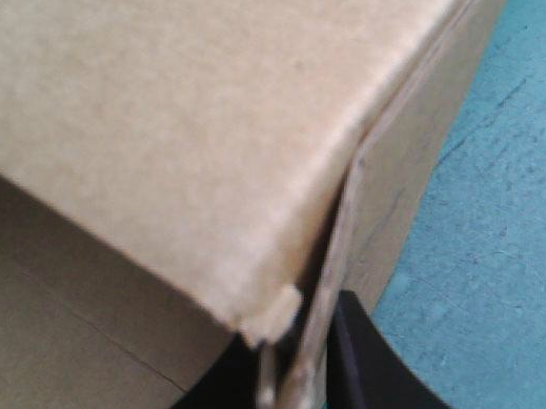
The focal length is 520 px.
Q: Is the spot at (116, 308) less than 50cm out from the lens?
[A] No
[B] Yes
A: [B] Yes
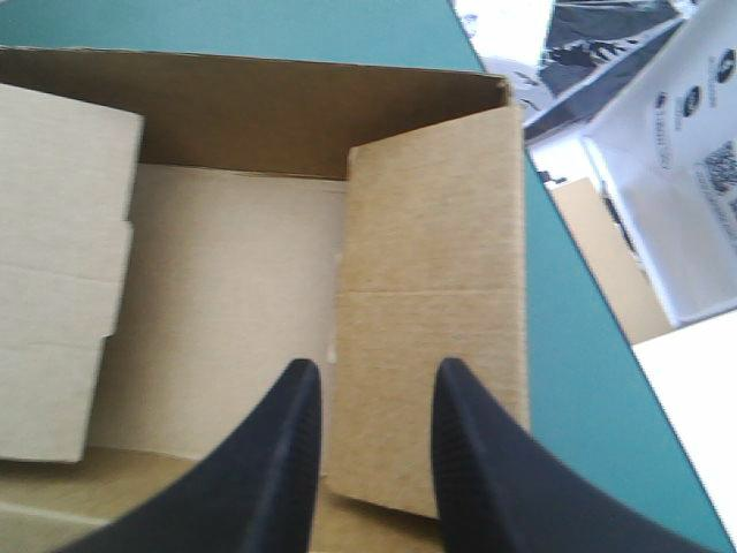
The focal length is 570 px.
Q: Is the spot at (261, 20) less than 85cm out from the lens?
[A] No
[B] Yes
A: [B] Yes
